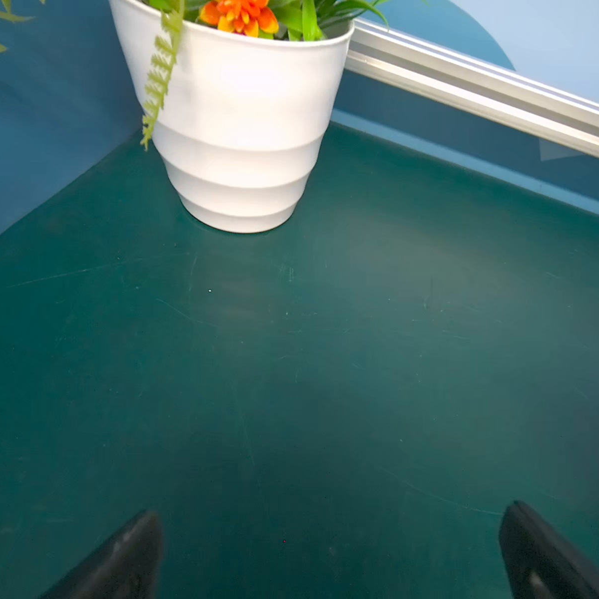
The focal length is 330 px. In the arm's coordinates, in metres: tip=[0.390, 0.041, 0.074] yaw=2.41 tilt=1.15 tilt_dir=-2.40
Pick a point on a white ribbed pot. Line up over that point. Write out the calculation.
White ribbed pot: pixel (241, 135)
Where the gripper would land: (298, 538)
Gap right in the picture ≈ -0.050 m
Gap up in the picture ≈ 0.161 m
Picture right, in the arm's axes = (cos(yaw), sin(yaw)) = (cos(2.41), sin(2.41)) = (-0.744, 0.668)
Picture up, in the arm's axes = (-sin(yaw), cos(yaw)) = (-0.668, -0.744)
Move = gap right × picture right + gap up × picture up = -0.050 × (-0.744, 0.668) + 0.161 × (-0.668, -0.744) = (-0.070, -0.153) m
Target = tip + move = (0.390, 0.041) + (-0.070, -0.153) = (0.320, -0.112) m
Distance to move = √((-0.070)² + (-0.153)²) = 0.168 m
Lined up already (within 0.02 m)? 0.168 ≥ 0.02, so no
